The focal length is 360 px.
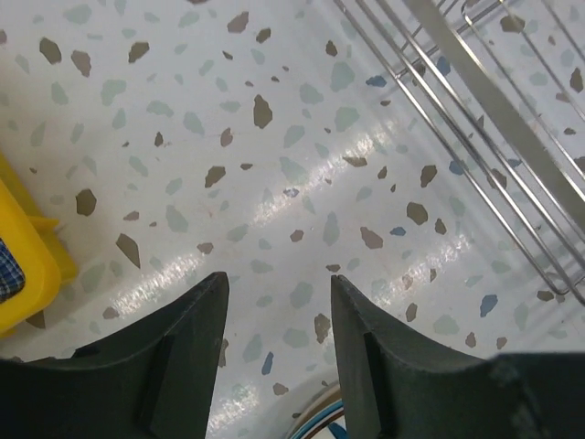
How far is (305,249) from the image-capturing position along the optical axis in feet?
0.85

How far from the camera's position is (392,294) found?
26.4 centimetres

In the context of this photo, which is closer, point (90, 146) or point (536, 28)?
point (90, 146)

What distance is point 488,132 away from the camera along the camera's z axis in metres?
0.28

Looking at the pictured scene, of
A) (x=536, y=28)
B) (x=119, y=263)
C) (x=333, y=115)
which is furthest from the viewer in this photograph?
(x=536, y=28)

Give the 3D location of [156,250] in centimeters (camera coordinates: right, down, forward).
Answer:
(-10.0, 2.0, 25.1)

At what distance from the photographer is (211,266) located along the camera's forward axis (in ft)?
0.83

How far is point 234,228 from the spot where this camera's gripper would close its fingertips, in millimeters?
117

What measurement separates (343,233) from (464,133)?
12.6 cm

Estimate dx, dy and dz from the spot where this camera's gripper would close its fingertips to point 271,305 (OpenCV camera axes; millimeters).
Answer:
(-11, 35, 107)

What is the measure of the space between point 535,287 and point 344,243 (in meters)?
0.15

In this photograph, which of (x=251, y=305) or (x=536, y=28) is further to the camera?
(x=536, y=28)

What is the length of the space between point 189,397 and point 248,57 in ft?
0.80

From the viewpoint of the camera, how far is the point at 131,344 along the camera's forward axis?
0.08 metres

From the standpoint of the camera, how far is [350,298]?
0.11m

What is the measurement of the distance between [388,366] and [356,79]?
0.825 ft

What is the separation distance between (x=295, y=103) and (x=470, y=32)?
0.15 m

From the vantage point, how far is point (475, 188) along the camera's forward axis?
0.28 metres

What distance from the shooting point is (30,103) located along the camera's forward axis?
249mm

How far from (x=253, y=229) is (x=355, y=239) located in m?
0.07

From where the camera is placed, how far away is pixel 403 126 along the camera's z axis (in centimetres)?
27.3

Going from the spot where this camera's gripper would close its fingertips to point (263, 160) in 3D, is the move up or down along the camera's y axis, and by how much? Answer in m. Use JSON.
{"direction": "up", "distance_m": 0.070}

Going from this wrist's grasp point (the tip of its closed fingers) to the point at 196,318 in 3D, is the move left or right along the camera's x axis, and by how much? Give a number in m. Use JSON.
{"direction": "left", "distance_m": 0.020}

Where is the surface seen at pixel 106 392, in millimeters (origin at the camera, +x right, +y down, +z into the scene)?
(-28, 25, 52)

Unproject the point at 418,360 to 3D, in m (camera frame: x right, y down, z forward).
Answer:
(0.022, 0.025, 0.065)

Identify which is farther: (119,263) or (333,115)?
(333,115)

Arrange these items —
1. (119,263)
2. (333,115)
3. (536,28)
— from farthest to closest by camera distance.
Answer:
(536,28)
(333,115)
(119,263)
